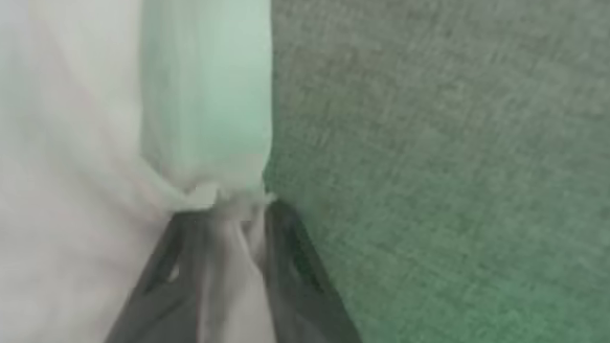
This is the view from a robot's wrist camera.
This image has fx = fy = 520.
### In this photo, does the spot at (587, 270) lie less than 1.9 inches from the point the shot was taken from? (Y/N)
N

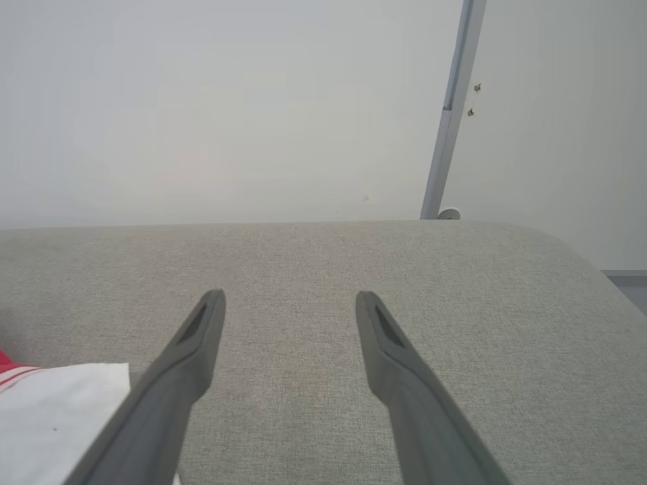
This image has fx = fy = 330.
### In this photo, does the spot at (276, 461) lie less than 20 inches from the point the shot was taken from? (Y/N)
Y

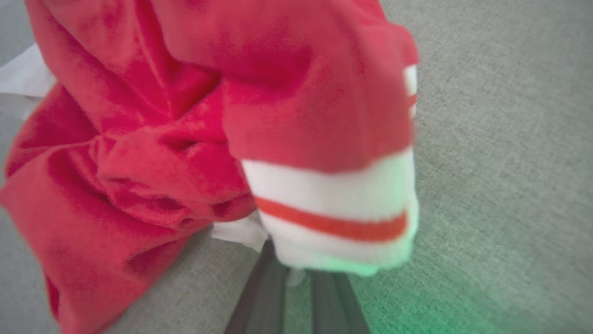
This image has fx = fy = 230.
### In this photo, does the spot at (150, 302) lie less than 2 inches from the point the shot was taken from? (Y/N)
N

